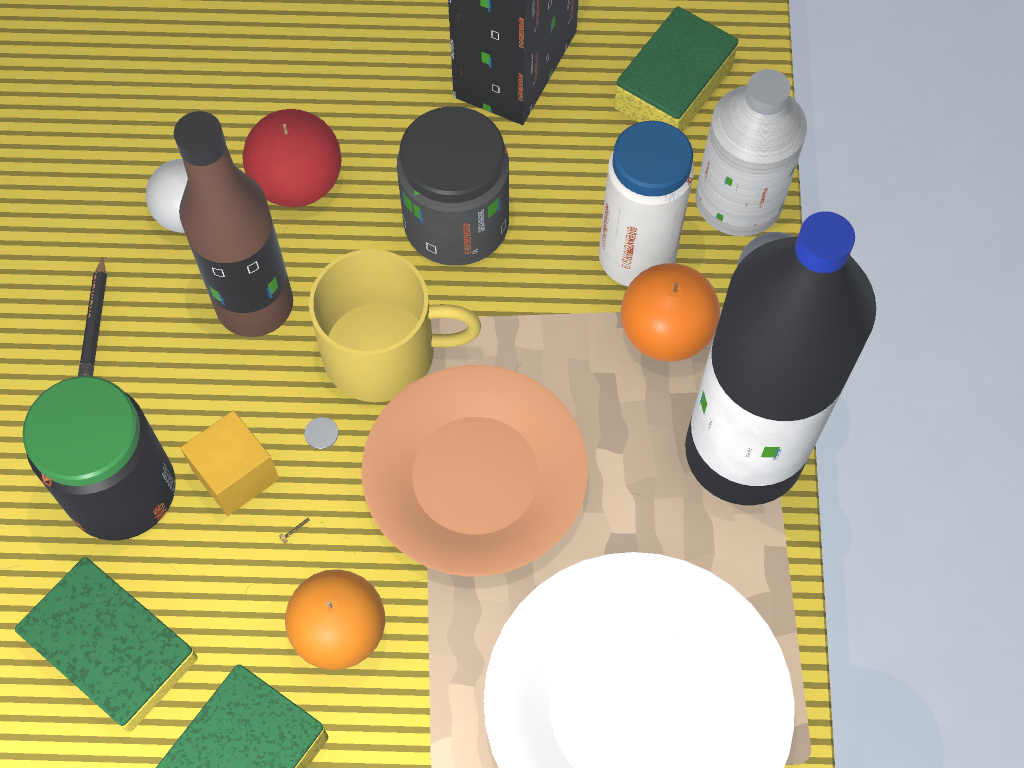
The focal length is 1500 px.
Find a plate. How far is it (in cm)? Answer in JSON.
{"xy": [474, 470], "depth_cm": 108.6}
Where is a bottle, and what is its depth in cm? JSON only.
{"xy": [230, 232], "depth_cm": 100.3}
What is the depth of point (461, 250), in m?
1.13
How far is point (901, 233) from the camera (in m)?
1.94
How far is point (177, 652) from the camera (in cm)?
100.8
